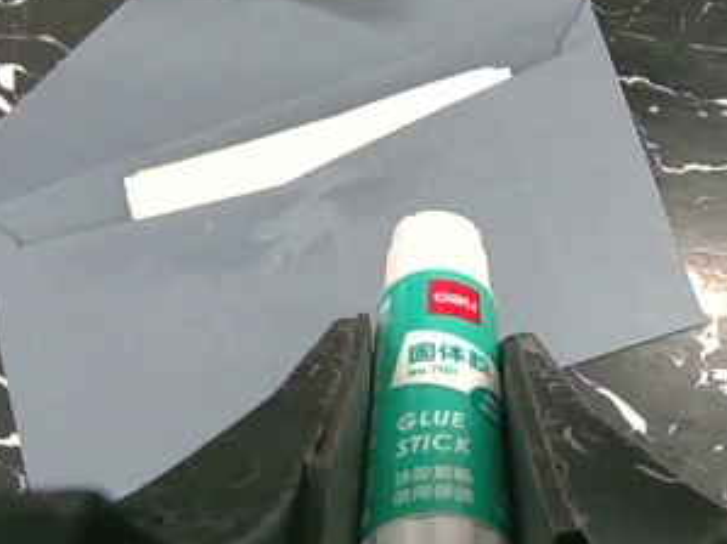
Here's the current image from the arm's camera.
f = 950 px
Verify: the letter seen at 314,146 has smaller depth from the camera than the surface at 249,489.
Answer: No
Give the depth of the dark slate-grey envelope seen at 285,278 relative to the camera. Answer in a sentence.
Answer: Relative to the camera, the dark slate-grey envelope seen at 285,278 sits at a depth of 307 mm.
The surface at 647,108 closer than 400 mm to the lens?
Answer: Yes
Can you measure the surface at 475,530 to the dark slate-grey envelope seen at 285,278? Answer in a sentence.
Answer: Measured point to point, the surface at 475,530 and the dark slate-grey envelope seen at 285,278 are 207 mm apart.
